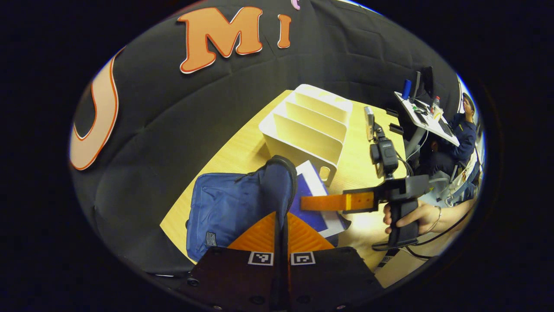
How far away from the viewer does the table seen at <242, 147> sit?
0.590 metres

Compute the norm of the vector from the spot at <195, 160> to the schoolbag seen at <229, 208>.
0.275 metres

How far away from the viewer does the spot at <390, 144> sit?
0.175 metres

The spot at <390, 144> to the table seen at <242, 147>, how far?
0.537 metres

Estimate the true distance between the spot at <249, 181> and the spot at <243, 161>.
0.185 metres

